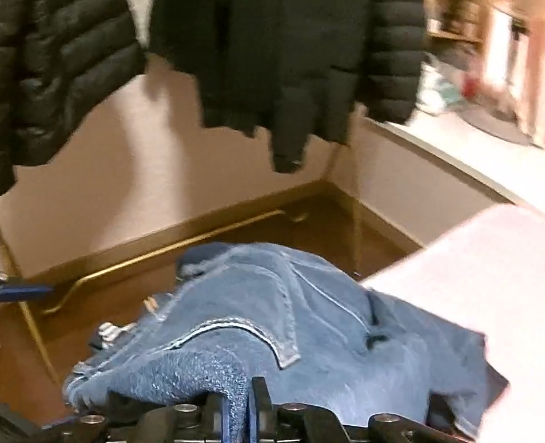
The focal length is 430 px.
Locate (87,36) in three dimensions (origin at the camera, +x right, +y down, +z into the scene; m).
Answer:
(-0.398, -0.426, 0.822)

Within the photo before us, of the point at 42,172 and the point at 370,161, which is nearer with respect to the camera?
the point at 42,172

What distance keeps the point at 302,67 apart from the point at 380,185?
3.300ft

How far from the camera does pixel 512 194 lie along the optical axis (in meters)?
1.164

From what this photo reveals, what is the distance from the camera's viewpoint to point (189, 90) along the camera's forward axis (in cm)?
147.1

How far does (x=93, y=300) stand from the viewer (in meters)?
1.468

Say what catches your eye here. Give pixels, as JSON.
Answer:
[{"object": "blue denim jeans", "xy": [295, 340]}]

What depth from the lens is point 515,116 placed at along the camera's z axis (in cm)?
167.8

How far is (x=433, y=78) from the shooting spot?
164.8 centimetres

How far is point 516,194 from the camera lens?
115.1 cm

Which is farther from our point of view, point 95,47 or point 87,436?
point 95,47

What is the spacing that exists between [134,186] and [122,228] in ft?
0.568

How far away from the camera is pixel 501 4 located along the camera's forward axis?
1.480 metres

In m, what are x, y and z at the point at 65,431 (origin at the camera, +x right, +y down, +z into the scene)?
(-0.043, 0.043, 0.073)

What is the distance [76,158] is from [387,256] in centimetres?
125.2

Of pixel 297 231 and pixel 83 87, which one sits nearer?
pixel 83 87

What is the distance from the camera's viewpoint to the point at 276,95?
85.9 cm

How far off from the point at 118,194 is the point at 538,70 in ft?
6.046
